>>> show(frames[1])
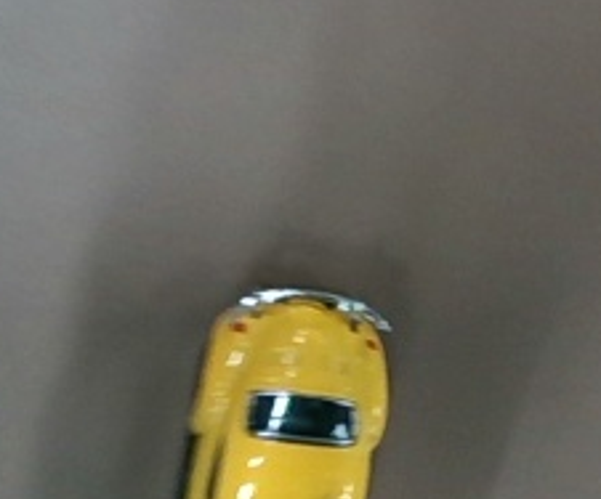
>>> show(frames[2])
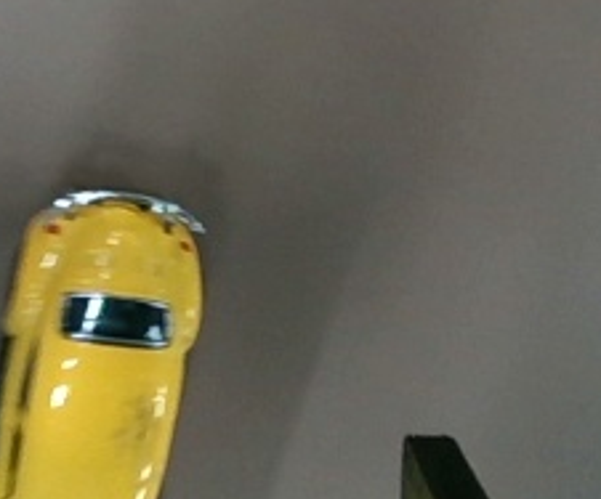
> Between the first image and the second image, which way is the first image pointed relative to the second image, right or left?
left
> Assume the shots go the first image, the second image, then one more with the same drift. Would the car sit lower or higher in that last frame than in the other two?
higher
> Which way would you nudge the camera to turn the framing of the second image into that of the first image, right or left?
left
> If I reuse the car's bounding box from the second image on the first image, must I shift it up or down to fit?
down
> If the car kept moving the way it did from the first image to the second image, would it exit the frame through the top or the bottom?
the top
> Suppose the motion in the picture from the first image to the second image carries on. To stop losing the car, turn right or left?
left
